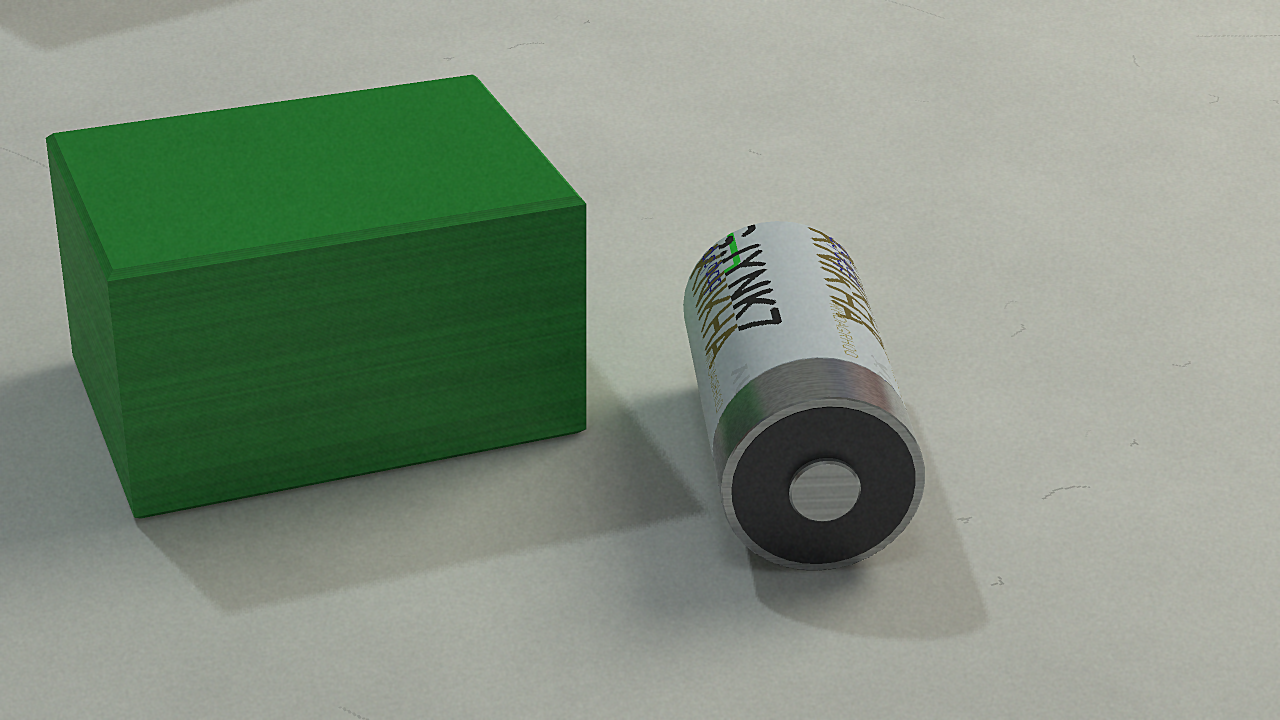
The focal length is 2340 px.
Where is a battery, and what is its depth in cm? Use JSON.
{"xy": [799, 399], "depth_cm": 28.9}
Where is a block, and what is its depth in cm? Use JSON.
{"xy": [319, 289], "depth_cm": 30.3}
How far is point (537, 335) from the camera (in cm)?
31.9
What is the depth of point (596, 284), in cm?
37.0
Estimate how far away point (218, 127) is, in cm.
33.0
